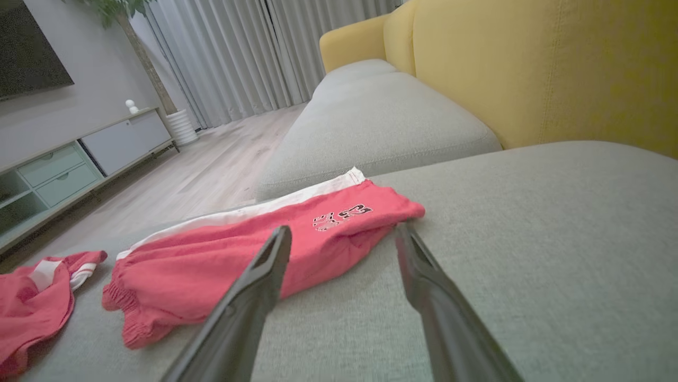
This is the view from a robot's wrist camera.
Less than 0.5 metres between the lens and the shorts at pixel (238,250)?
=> yep
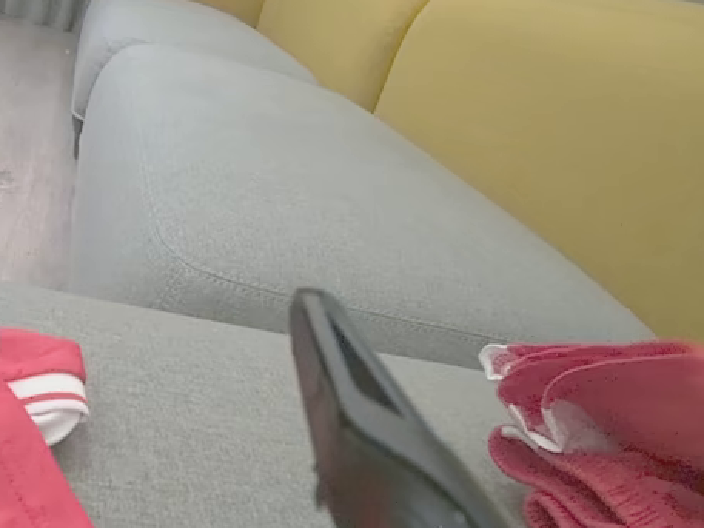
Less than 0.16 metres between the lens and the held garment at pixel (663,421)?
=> nope
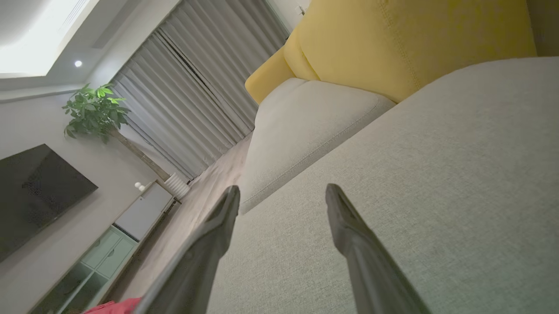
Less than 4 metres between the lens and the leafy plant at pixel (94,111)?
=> yep
